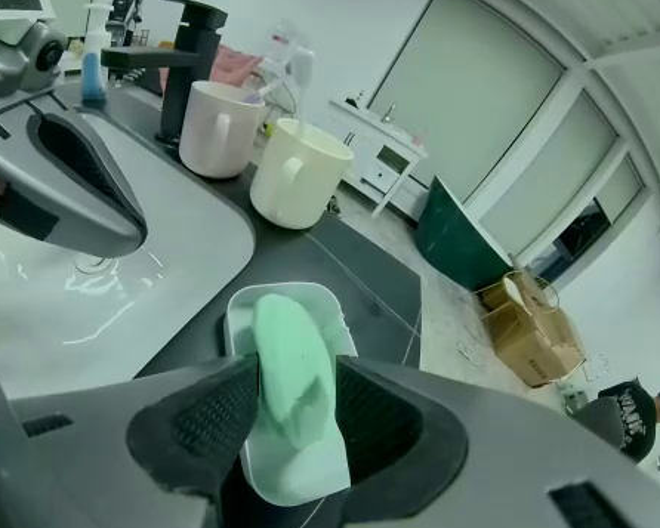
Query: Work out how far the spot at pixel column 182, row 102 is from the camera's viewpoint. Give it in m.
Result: Approximately 0.188 metres
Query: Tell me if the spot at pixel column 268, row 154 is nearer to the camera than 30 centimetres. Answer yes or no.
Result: Yes
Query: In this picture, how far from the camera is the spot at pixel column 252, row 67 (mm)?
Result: Approximately 1456 millimetres
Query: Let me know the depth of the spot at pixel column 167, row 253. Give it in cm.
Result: Approximately 14.6 centimetres
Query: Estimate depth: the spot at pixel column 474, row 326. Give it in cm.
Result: Approximately 189.1 centimetres
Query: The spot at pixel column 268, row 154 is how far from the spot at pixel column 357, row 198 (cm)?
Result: Approximately 225.7 centimetres
